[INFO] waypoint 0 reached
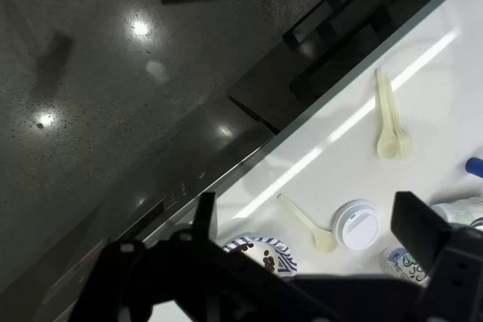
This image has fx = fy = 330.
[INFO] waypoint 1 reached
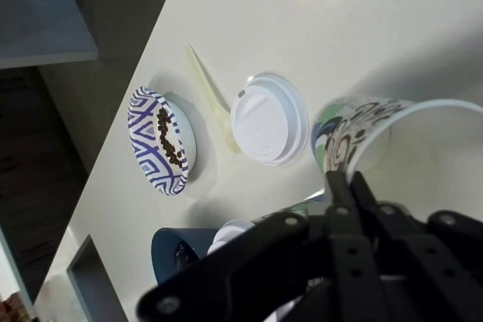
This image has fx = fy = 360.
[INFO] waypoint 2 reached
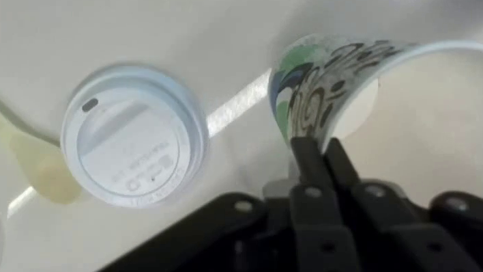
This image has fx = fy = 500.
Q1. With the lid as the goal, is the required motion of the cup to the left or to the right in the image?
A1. Left

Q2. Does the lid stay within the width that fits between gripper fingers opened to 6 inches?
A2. Yes

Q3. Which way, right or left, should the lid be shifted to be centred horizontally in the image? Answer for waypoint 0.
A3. Left

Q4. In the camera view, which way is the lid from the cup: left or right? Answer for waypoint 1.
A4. Left

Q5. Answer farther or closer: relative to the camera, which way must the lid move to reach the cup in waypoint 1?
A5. Closer

